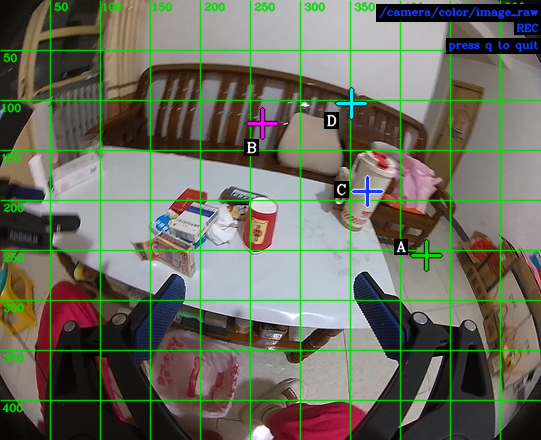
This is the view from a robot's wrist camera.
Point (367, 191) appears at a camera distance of 16.6 inches.
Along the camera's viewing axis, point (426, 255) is 52.1 inches out.
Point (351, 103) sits 47.3 inches from the camera.
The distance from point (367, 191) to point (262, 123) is 46.8 inches.
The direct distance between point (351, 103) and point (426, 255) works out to 51.7 inches.
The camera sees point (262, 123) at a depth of 55.1 inches.
